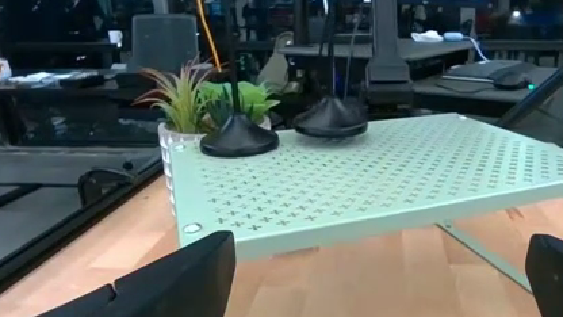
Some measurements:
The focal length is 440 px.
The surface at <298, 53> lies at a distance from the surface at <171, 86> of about 85cm.
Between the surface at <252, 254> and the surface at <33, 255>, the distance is 35cm.
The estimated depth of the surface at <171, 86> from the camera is 51cm.
